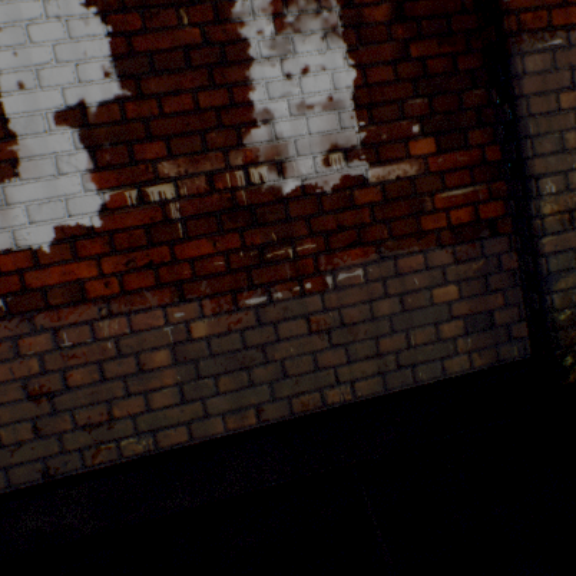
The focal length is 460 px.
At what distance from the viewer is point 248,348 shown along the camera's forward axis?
7.18ft

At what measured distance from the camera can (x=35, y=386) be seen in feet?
6.81

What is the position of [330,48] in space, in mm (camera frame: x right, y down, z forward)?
(196, -1110, 2000)

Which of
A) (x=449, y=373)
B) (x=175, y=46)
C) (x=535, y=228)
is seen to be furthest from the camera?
(x=449, y=373)

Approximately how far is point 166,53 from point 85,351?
1356 millimetres

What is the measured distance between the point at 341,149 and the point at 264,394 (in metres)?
1.21

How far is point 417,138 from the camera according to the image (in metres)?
2.13

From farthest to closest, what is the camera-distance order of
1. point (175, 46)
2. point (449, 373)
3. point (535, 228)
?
1. point (449, 373)
2. point (535, 228)
3. point (175, 46)

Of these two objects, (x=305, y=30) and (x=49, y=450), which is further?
(x=49, y=450)

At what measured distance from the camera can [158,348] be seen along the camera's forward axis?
83.7 inches

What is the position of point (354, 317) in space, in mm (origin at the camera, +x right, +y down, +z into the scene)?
(323, 133, 2240)

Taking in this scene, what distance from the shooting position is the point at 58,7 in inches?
71.4

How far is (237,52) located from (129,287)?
3.78 feet

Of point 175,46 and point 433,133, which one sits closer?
point 175,46

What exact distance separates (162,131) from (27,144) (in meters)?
0.55

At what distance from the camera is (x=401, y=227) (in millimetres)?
2198

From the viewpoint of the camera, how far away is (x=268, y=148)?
2041 millimetres

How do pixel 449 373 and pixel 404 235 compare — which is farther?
pixel 449 373

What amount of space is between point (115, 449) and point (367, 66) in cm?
210

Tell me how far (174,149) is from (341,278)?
972 millimetres

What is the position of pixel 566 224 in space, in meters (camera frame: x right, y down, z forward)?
(1.32, -0.30, 2.12)

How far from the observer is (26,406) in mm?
2085

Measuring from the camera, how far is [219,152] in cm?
201
